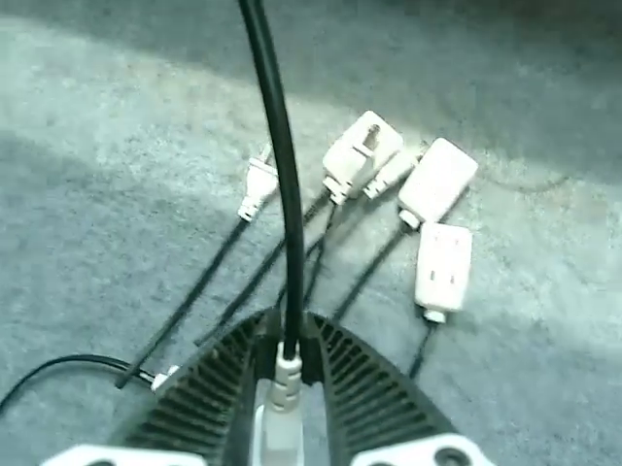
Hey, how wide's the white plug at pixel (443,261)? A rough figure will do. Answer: 30 mm.
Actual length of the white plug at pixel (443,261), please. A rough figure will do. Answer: 59 mm.
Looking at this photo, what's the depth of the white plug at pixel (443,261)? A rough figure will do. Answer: 264 mm.
